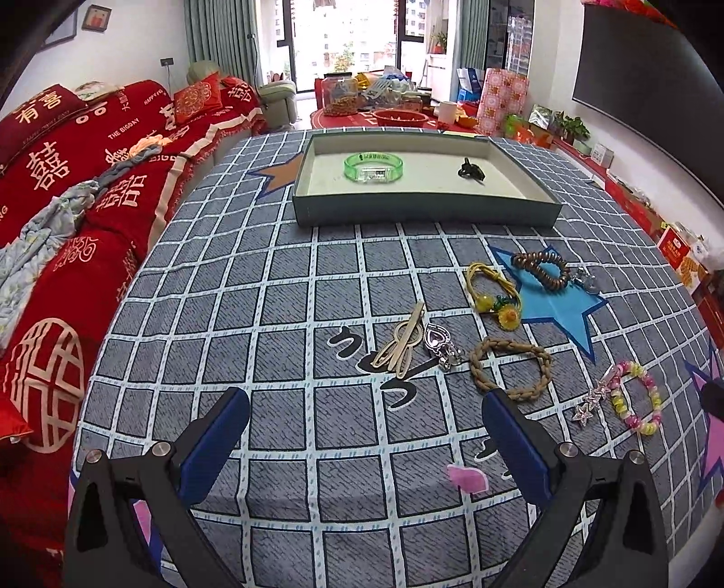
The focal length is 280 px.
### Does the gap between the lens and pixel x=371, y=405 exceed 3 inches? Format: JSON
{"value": true}

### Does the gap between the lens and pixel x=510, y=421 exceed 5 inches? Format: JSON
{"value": false}

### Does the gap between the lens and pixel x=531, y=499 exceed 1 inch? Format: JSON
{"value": true}

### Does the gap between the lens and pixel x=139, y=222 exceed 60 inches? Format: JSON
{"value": false}

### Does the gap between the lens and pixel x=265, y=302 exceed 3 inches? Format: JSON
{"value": true}

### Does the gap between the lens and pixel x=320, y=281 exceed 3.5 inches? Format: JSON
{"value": true}

